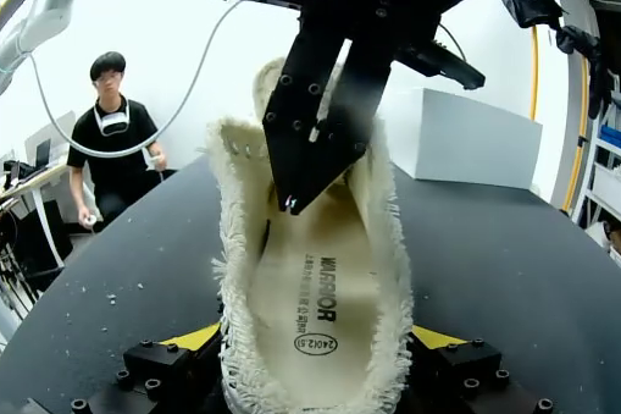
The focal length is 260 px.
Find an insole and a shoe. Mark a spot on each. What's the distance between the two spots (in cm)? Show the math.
Insole: pixel (317, 358), depth ≈ 9.1 cm
Shoe: pixel (328, 332), depth ≈ 10.0 cm
Offset in the image plane ≈ 0.9 cm
Depth offset = 10.0 - 9.1 = 0.9 cm
Straight-line distance = sqrt(offset in the image plane^2 + depth offset^2) = sqrt(0.9^2 + 0.9^2) = 1.3 cm
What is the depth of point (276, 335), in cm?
9.9
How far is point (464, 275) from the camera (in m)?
0.17
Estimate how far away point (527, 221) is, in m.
0.25
